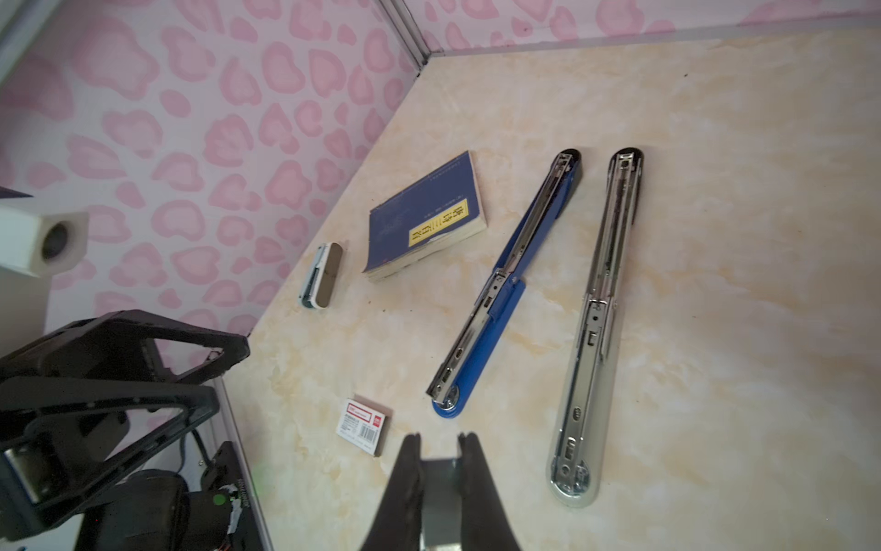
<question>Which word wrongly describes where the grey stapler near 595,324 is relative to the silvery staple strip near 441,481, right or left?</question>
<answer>left</answer>
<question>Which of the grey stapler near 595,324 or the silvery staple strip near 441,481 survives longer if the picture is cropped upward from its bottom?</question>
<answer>the grey stapler</answer>
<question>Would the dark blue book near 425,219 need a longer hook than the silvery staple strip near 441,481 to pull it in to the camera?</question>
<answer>yes</answer>
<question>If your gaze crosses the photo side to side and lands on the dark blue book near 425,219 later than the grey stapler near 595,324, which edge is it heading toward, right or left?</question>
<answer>left</answer>
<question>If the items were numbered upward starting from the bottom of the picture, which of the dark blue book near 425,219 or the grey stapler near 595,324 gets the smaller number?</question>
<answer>the grey stapler</answer>
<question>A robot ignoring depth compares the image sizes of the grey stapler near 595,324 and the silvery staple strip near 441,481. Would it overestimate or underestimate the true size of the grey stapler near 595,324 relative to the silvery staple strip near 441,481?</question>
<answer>underestimate</answer>
